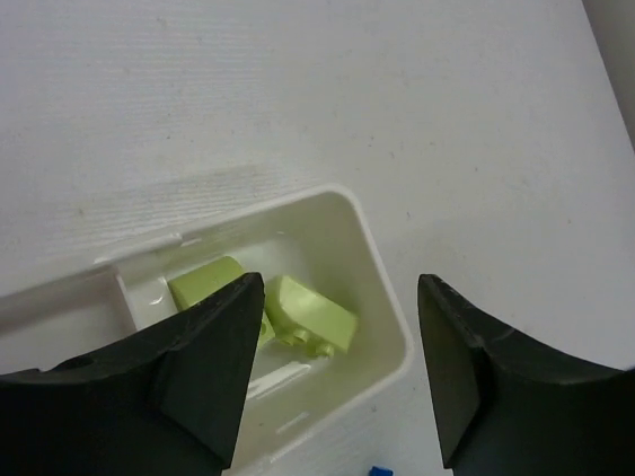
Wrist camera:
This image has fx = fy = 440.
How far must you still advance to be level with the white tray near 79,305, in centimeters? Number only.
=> 1.5
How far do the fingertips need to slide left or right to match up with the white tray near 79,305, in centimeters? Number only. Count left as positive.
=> 11.8
